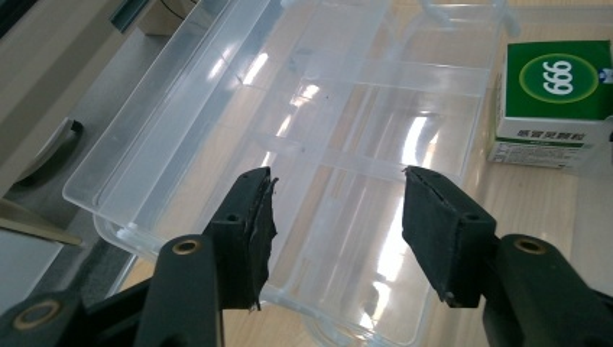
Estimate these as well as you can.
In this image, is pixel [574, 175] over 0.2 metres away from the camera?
Yes
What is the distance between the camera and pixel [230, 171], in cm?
It's 42.2 centimetres away.
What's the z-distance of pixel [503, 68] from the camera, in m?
Roughly 0.284 metres.
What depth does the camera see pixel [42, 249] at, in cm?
Pixel [42, 249] sits about 112.8 centimetres away.
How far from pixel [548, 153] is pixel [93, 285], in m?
roughly 1.399 metres
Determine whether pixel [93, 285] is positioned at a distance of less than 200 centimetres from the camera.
Yes
